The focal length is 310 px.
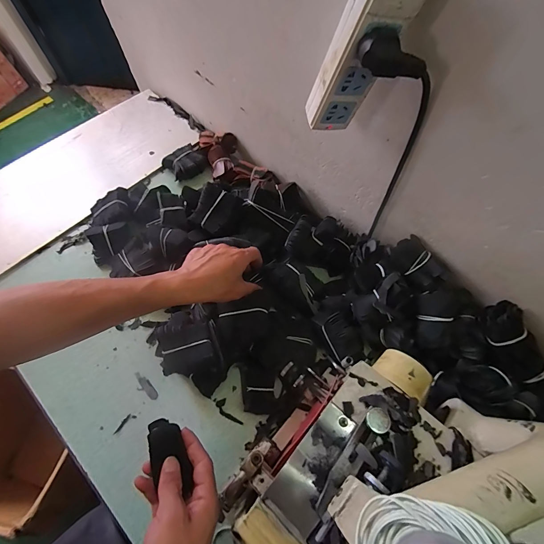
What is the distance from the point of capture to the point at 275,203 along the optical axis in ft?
1.837

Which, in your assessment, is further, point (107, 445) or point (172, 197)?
point (172, 197)

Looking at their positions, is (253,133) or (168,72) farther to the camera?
(168,72)

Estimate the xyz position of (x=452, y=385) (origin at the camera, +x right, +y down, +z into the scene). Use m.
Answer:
(0.237, 0.149, 0.411)

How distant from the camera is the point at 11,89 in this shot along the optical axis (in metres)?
1.853

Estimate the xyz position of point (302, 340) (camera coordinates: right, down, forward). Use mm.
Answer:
(46, 105, 479)

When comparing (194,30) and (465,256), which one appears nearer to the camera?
(465,256)

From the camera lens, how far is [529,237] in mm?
346

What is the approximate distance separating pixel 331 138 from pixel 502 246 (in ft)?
0.871

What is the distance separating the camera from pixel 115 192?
0.570m

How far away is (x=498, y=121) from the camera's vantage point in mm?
295

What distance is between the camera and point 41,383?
0.469m

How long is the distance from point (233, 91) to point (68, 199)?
1.265ft

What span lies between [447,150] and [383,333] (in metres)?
0.254

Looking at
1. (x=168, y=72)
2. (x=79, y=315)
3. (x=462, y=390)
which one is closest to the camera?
(x=79, y=315)

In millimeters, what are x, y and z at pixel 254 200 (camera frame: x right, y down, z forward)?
(-30, -123, 541)

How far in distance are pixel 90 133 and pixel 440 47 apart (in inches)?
27.03

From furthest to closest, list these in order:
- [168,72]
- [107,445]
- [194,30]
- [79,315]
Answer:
[168,72]
[194,30]
[107,445]
[79,315]

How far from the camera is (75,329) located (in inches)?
12.73

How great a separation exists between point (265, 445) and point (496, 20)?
463 millimetres

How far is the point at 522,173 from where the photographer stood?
30.9cm

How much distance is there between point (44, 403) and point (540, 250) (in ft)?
2.210

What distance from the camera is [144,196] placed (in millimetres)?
582
